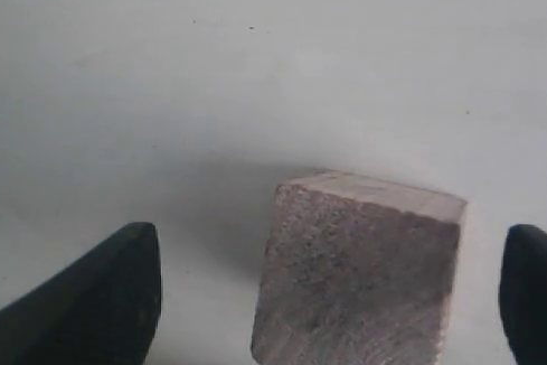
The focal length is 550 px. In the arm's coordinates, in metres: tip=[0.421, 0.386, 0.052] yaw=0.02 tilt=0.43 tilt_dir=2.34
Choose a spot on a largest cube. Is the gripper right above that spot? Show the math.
Largest cube: at (351, 317)
Spot straight below the gripper: (349, 232)
Error right in the image ≈ 0.002 m
Error up in the image ≈ -0.020 m
Image right, in the arm's axes = (cos(yaw), sin(yaw)) = (cos(0.02), sin(0.02)) = (1.000, 0.020)
Image up, in the arm's axes = (-sin(yaw), cos(yaw)) = (-0.020, 1.000)
Move = error right × image right + error up × image up = 0.002 × (1.000, 0.020) + (-0.020) × (-0.020, 1.000) = (0.002, -0.020) m
Goal = tip + move = (0.421, 0.386) + (0.002, -0.020) = (0.423, 0.366) m
Length of the move = √(0.002² + (-0.020)²) = 0.02010 m
Lined up (within 0.02 m)? 0.02010 ≥ 0.02, so no
